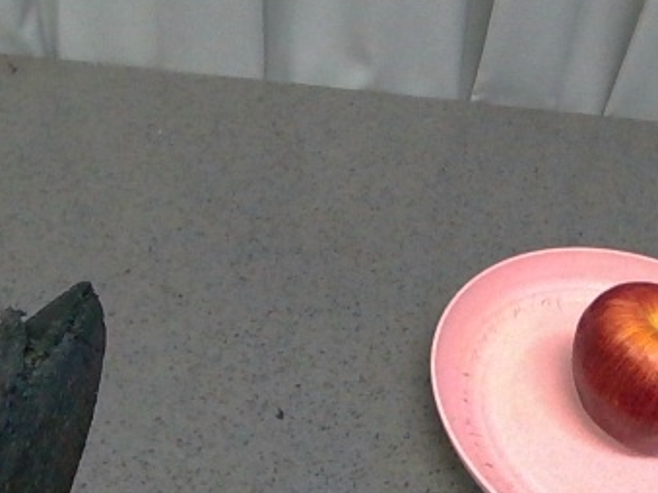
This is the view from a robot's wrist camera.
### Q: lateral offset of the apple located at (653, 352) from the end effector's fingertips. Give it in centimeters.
14.0 centimeters right

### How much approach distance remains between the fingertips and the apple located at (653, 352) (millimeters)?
205 millimeters

